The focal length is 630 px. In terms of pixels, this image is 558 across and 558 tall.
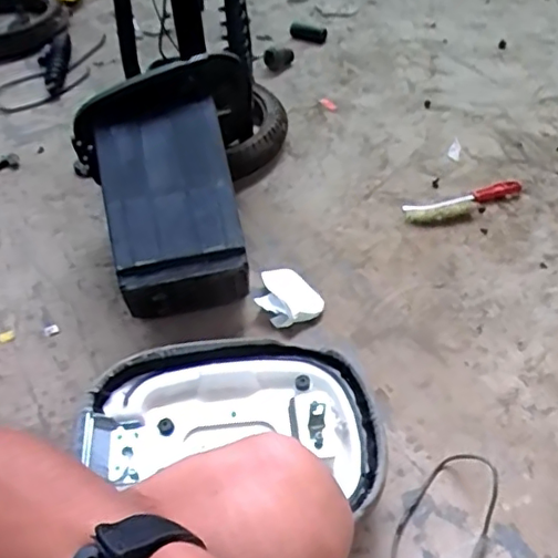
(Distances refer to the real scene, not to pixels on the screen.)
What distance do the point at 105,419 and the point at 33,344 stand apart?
244 mm

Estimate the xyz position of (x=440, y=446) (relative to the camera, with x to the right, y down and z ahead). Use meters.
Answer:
(0.210, 0.218, 0.811)

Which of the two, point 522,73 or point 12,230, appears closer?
point 12,230

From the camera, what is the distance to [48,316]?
0.96 meters

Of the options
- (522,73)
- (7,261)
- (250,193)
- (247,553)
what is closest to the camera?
(247,553)

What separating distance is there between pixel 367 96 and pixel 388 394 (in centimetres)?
74.9

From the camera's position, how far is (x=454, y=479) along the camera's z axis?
77.7 cm

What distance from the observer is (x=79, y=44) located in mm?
1346

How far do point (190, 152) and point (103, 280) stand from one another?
26.6 centimetres

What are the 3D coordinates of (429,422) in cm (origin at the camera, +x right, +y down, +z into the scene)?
(20.1, 19.2, 83.6)

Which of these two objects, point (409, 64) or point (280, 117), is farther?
point (409, 64)

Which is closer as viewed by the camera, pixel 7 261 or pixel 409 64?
pixel 7 261

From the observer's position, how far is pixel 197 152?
87.8 centimetres

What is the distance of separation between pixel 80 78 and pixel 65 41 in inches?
4.31

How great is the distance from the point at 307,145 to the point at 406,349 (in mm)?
501

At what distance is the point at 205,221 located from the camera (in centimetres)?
86.7

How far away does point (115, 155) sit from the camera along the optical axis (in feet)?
2.92

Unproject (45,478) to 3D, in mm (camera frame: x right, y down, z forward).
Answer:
(-106, 91, 284)

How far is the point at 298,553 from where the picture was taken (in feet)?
0.98

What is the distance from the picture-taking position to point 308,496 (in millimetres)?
313

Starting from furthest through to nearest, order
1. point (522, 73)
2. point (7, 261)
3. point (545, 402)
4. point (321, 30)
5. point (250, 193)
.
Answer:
1. point (321, 30)
2. point (522, 73)
3. point (250, 193)
4. point (7, 261)
5. point (545, 402)

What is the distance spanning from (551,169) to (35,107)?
1.00 meters

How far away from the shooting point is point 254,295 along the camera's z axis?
0.99 m
